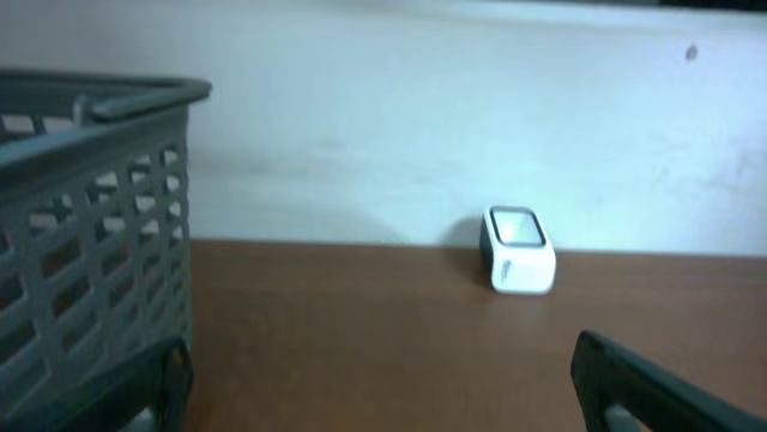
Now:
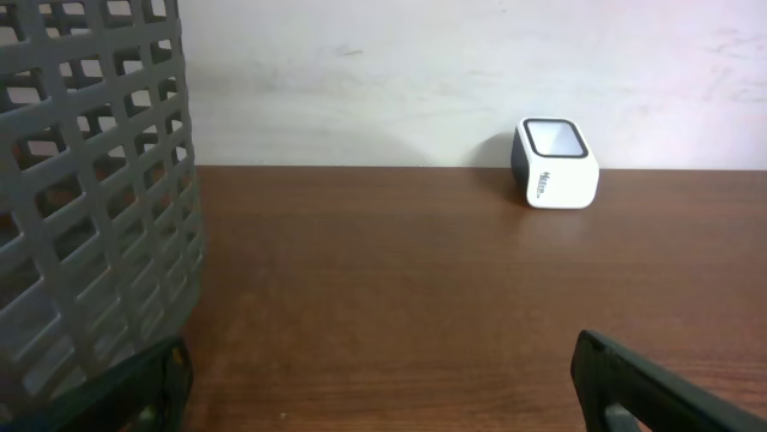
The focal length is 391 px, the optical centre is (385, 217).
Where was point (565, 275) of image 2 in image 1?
[521, 362]
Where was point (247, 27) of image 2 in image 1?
[241, 118]
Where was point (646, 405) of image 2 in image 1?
on the gripper
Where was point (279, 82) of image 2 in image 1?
[268, 166]
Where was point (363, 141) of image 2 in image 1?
[343, 220]
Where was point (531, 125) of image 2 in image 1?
[496, 214]
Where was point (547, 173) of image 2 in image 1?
[509, 261]
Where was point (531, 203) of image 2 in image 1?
[496, 287]
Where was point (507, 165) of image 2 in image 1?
[476, 246]
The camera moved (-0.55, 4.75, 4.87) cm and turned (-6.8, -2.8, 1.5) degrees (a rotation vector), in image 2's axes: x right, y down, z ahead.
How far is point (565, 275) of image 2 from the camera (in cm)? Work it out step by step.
In image 1: (521, 362)
Lens distortion: small
Corrected for the turn = (521, 362) rotated by (6.8, 2.8, -1.5) degrees = (541, 310)
Disparity in y = 310 − 275 = 35 px
Pixels from centre = 310 − 217 = 93 px
Depth = (focal length × move down − pixels from centre × move ahead) ÷ disparity = (391 × 4.75 − 93 × 4.87) ÷ 35 = (1857.25 − 452.91) ÷ 35 = 1404.34 ÷ 35 = 40.1 cm
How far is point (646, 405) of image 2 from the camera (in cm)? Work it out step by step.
In image 1: it moves with the camera, so can't triangulate
Depth ≈ 6.9 cm
